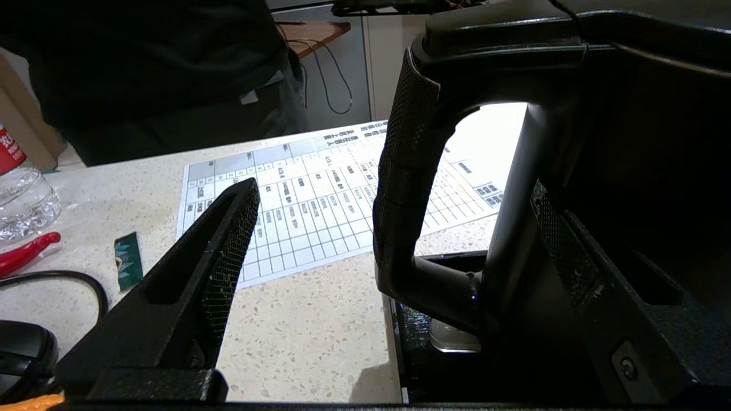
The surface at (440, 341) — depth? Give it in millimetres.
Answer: 204 mm, roughly.
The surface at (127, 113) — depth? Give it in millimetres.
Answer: 475 mm, roughly.
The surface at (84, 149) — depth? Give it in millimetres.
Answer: 520 mm, roughly.
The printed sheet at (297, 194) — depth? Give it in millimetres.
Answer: 361 mm, roughly.
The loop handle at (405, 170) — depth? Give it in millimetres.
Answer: 117 mm, roughly.
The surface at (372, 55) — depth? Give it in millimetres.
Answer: 1594 mm, roughly.
